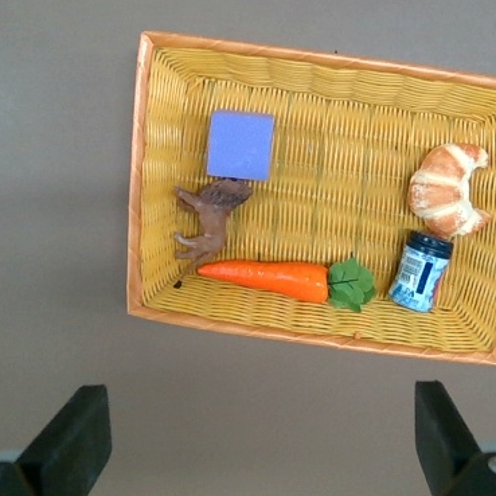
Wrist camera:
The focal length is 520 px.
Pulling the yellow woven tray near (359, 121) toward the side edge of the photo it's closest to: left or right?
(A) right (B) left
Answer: A
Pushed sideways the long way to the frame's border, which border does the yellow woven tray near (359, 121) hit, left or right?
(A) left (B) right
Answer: A
